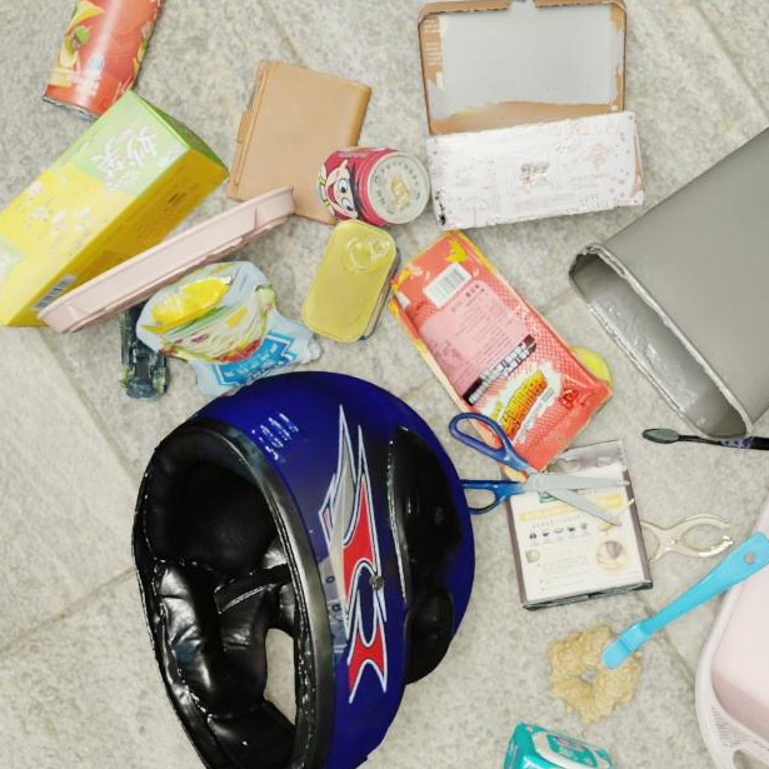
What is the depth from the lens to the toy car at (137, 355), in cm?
103.5
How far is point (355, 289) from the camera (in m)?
0.978
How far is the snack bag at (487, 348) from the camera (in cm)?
98.4
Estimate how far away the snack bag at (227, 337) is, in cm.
96.1
